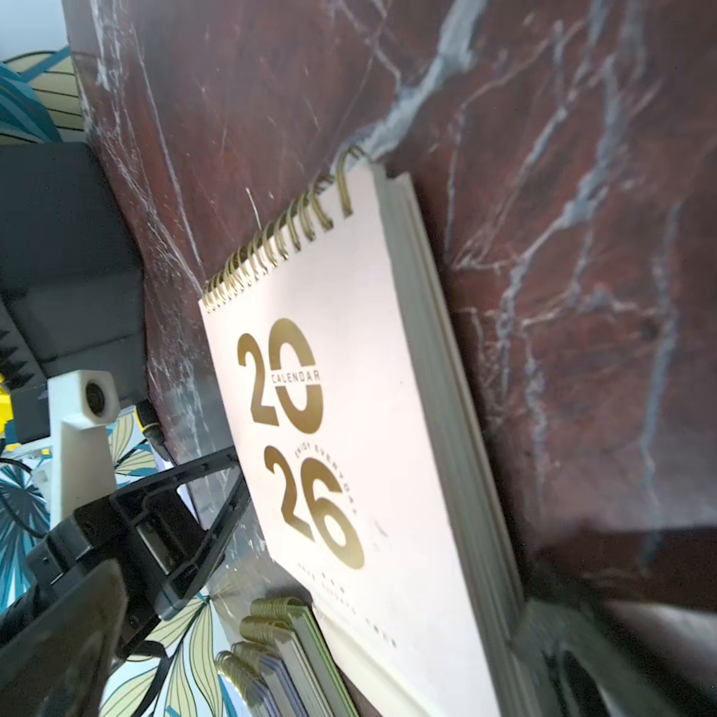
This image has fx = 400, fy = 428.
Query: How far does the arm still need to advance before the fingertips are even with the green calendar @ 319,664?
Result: 8.1 centimeters
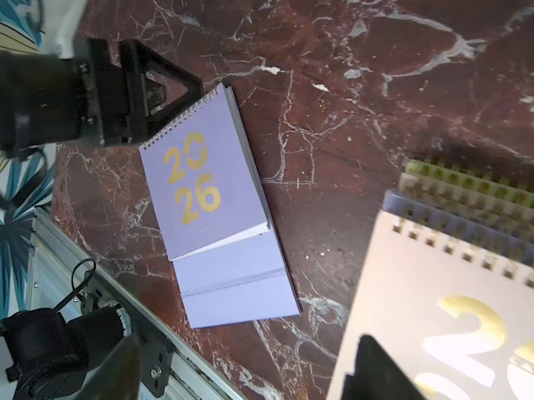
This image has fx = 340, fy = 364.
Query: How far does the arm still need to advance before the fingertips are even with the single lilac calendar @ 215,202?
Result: 23.1 centimeters
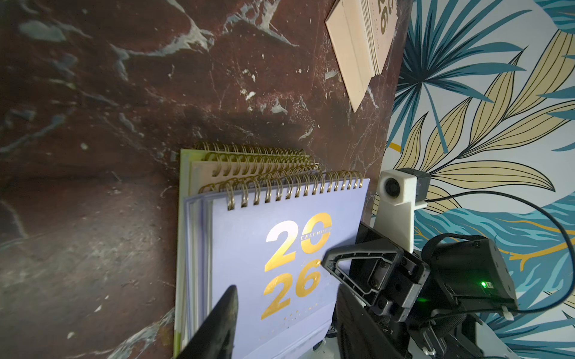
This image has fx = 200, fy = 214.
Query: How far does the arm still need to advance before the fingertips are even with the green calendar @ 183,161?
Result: 6.8 centimeters
